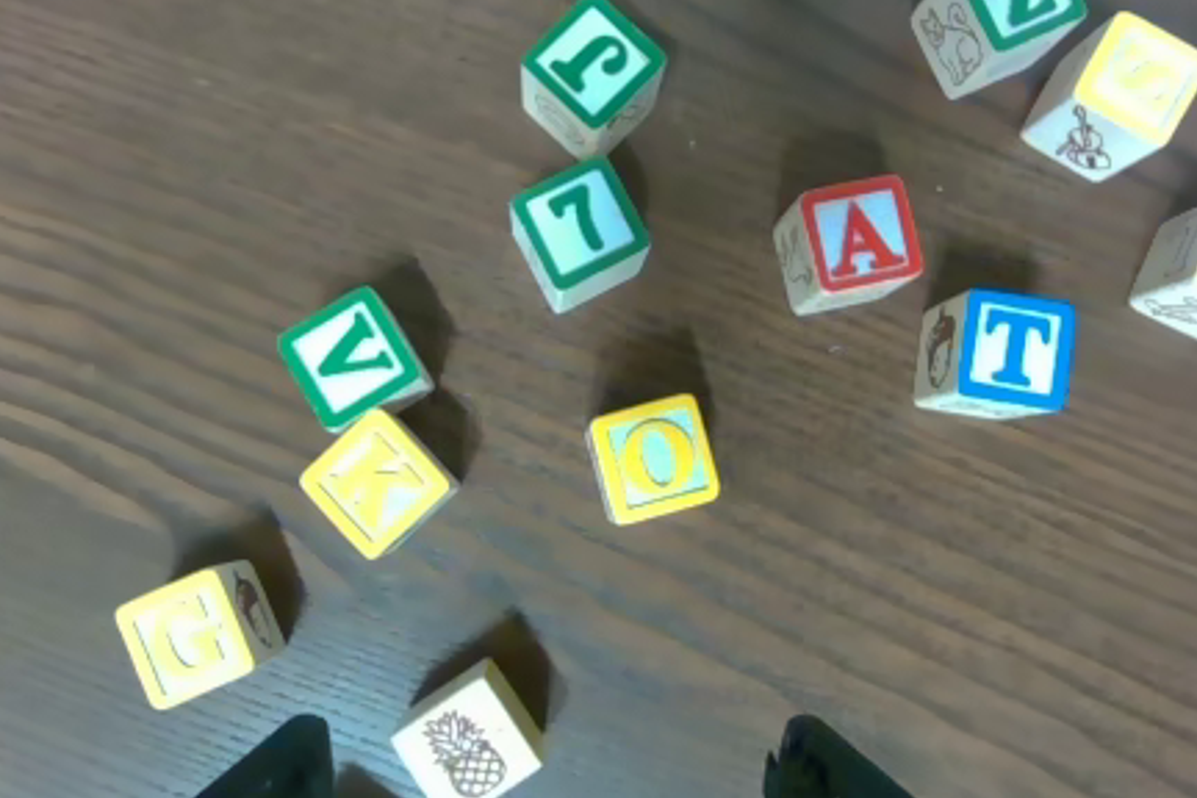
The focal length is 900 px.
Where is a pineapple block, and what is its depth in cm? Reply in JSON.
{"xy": [466, 741], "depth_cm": 23.8}
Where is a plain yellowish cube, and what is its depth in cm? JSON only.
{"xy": [200, 633], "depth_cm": 24.0}
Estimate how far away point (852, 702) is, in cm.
26.9
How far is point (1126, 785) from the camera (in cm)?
26.8
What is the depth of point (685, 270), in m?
0.275
